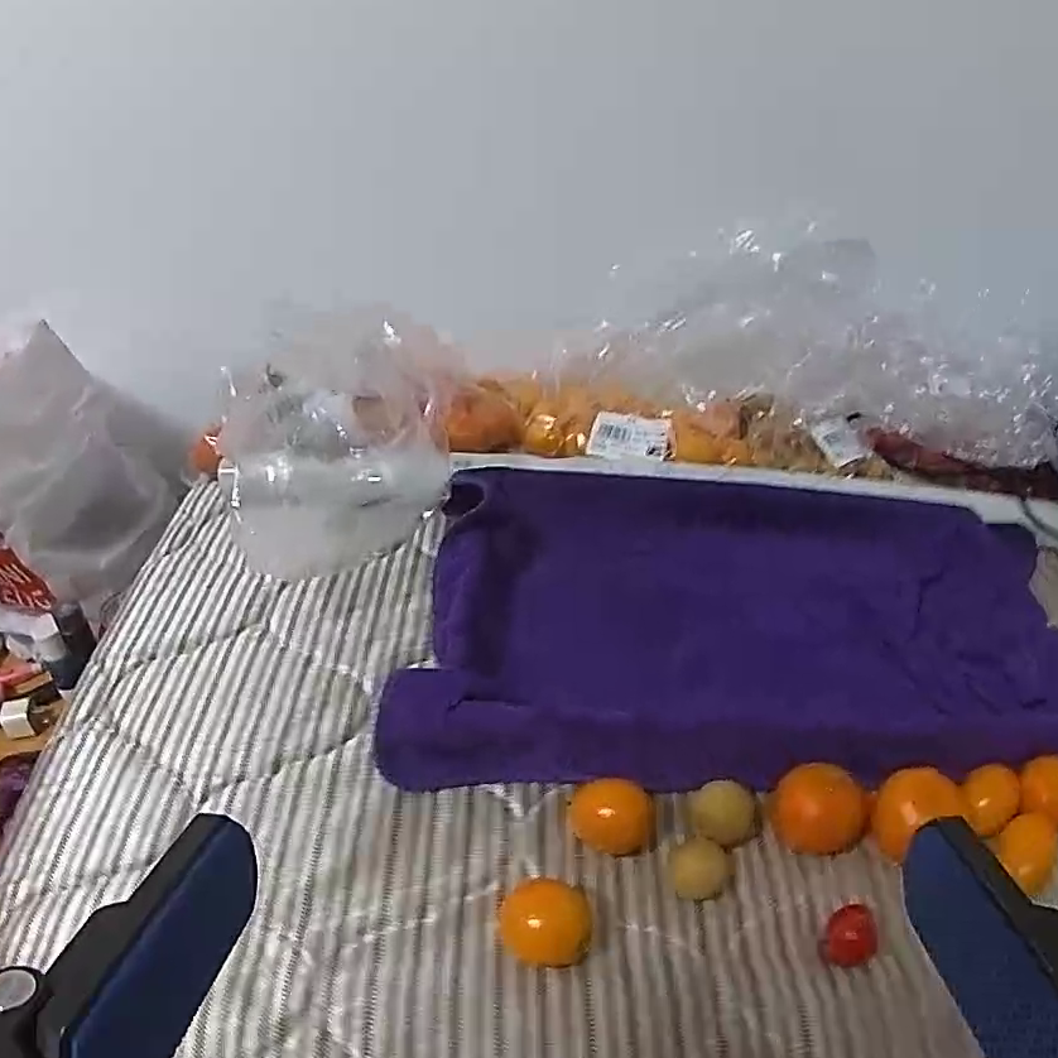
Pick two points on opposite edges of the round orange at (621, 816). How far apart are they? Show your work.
Actual size ≈ 3.5 cm
Endpoints: (568, 816), (654, 816)
Size in the image = 654 - 568 = 86 px
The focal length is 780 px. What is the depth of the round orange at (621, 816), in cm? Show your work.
Distance from the camera = focal length * actual size / size in the image = 780 * 3.5 / 86 = 31.7 cm
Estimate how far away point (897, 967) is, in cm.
27.0
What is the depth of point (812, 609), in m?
0.44
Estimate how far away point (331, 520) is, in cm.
39.0
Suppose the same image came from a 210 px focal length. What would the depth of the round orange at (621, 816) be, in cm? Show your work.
Distance from the camera = focal length * actual size / size in the image = 210 * 3.5 / 86 = 8.5 cm
